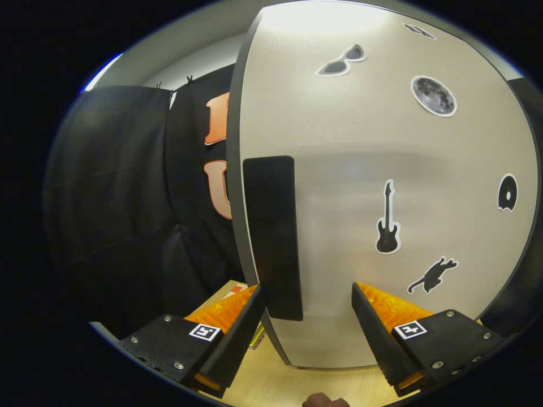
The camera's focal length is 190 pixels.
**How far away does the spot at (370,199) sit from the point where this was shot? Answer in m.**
0.111 metres

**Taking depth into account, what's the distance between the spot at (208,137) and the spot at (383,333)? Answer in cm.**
88.8 centimetres

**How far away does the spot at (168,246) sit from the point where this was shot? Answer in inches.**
32.2 inches

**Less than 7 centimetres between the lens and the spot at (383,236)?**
No

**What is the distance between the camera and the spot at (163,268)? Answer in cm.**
78.6 centimetres

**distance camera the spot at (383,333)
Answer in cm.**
5.9 centimetres

